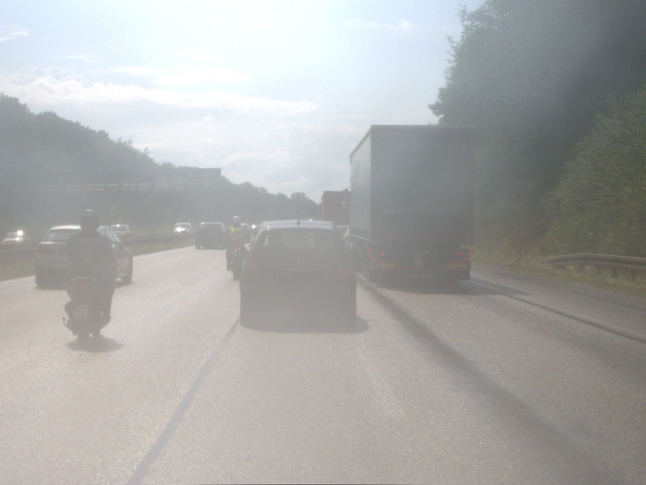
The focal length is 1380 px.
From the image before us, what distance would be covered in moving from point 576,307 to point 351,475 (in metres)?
17.8

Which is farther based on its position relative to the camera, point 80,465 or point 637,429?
point 637,429

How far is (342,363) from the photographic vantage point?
590 inches

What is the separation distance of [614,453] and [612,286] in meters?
26.6

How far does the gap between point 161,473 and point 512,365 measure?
7270 millimetres

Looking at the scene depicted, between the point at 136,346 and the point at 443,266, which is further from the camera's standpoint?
the point at 443,266

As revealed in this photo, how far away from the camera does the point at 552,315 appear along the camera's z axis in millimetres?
23393

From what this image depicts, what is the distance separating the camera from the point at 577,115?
6946 cm

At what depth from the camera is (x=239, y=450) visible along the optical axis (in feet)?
30.1

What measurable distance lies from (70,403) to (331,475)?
3776mm

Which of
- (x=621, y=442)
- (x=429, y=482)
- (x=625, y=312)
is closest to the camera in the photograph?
(x=429, y=482)

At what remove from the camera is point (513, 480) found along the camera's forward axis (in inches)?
329

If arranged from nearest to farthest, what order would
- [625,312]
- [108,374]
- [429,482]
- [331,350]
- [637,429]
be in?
1. [429,482]
2. [637,429]
3. [108,374]
4. [331,350]
5. [625,312]

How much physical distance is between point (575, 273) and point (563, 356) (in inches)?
979

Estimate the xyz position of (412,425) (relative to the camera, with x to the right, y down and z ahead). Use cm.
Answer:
(68, 138, 1050)

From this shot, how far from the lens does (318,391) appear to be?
1256 cm

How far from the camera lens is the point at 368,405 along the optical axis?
38.1ft

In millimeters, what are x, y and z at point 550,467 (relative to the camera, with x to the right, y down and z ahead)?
(1425, 1402, 8710)

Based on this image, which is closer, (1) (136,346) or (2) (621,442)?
(2) (621,442)

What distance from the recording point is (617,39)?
67541 mm

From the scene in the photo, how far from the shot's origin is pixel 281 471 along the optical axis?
8.57 meters

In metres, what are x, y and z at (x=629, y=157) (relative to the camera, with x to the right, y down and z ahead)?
(10.01, -2.77, 45.40)

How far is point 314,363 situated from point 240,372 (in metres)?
1.20
